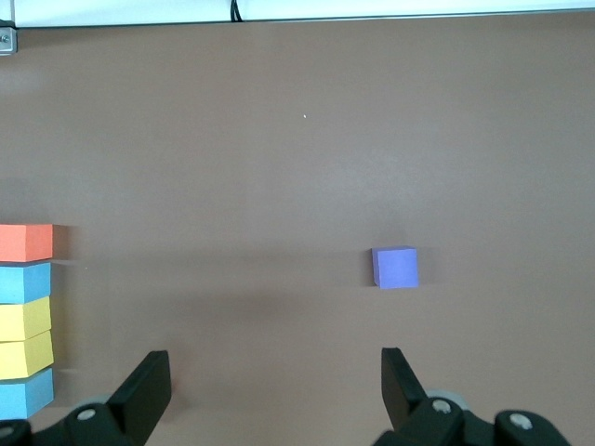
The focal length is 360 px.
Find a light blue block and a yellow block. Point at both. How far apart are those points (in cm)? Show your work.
Light blue block: at (25, 282), depth ≈ 59.2 cm
Yellow block: at (25, 321), depth ≈ 59.1 cm
Offset in the image plane ≈ 6.3 cm
Depth offset = 59.2 - 59.1 = 0.1 cm
Straight-line distance = √(offset in the image plane² + depth offset²) = √(6.3² + 0.1²) = 6.3 cm
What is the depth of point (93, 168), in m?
0.63
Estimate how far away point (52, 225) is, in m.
0.64
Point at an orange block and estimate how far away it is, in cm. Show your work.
Location: (23, 242)
Edge pixels: (26, 225), (26, 261)
Size in the image = 261 - 225 = 36 px
Physical size ≈ 5.9 cm
Distance = focal length · physical size / size in the image = 360 · 5.9 / 36 = 59.0 cm
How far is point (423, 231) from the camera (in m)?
0.61
